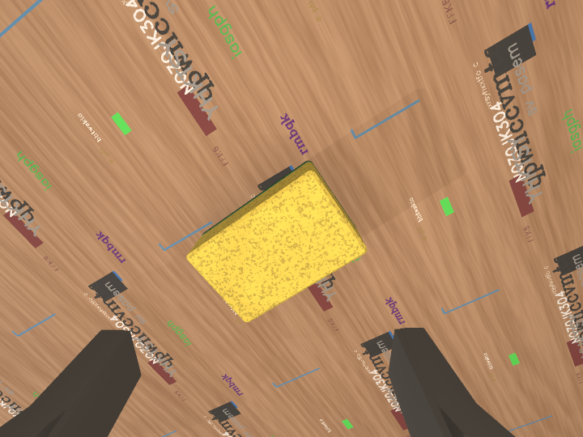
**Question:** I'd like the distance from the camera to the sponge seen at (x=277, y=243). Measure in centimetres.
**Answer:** 17.8cm

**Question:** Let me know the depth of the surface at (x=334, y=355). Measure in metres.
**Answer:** 0.255m

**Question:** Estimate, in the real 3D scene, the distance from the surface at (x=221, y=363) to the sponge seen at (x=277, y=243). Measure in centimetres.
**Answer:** 14.8cm

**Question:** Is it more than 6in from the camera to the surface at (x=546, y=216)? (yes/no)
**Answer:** Yes

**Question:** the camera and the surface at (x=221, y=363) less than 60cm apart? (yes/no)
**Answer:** Yes

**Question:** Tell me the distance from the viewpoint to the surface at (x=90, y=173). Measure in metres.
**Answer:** 0.203m

